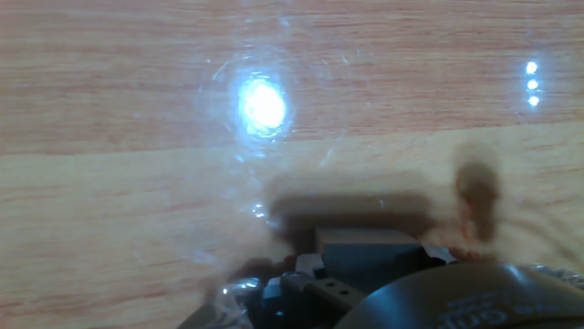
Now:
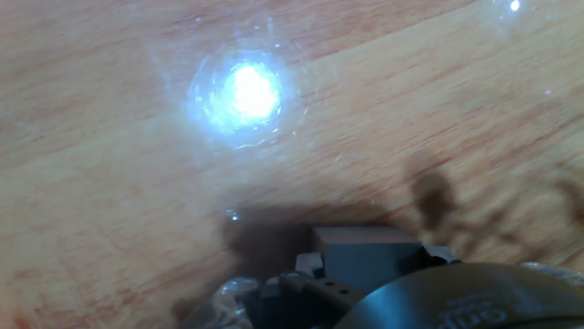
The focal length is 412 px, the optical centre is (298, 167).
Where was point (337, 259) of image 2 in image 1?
moved
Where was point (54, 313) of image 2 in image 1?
out of view
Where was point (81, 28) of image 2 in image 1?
out of view
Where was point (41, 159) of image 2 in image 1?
out of view
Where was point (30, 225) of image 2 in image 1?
out of view
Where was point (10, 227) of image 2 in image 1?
out of view
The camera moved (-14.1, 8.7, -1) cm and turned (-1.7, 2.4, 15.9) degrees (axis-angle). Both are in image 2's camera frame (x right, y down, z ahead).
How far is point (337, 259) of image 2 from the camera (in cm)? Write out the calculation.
In image 1: it moved, so can't triangulate
Depth ~ 17.6 cm
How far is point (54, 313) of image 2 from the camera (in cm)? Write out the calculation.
In image 1: out of view, so can't triangulate
Depth ~ 22.5 cm
